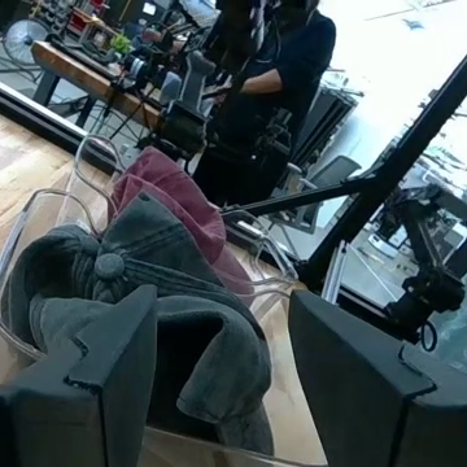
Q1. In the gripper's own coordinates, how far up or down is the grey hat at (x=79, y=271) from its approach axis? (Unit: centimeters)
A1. 5.7cm down

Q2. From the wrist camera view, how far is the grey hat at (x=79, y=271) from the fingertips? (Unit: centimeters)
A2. 18.0cm

